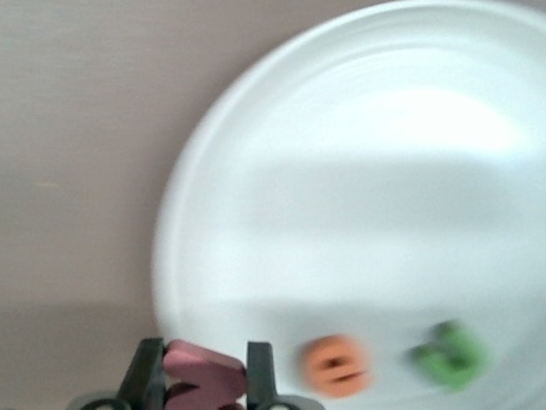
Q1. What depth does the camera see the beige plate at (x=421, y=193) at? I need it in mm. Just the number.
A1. 218

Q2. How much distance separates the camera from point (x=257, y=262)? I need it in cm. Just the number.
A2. 22

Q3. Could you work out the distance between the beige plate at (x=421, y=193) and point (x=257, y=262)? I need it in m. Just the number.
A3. 0.07

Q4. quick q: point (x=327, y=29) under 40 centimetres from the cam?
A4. Yes.

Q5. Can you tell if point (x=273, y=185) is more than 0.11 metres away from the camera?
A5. Yes.

